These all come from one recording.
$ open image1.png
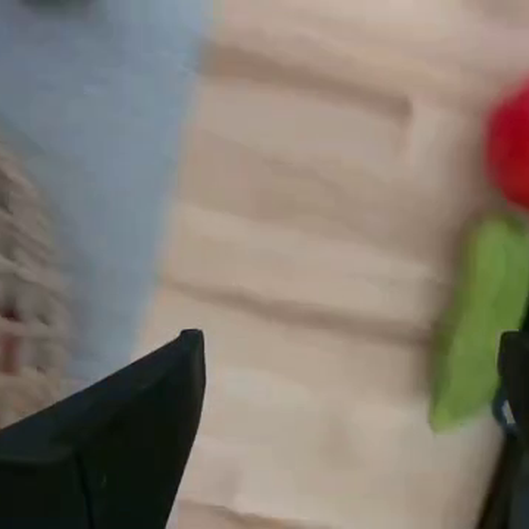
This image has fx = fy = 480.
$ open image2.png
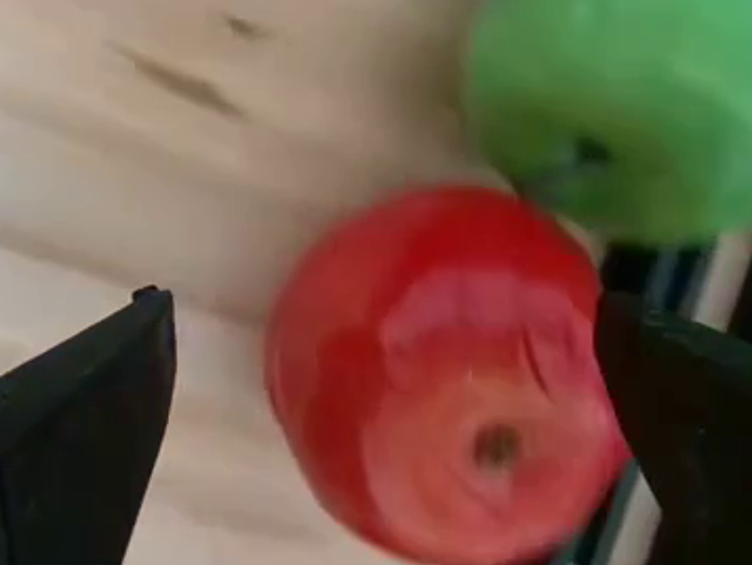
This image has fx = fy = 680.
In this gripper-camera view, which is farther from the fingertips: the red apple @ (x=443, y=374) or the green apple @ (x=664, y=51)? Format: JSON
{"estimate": "green apple"}
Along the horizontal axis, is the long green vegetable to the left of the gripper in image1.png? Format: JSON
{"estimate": false}
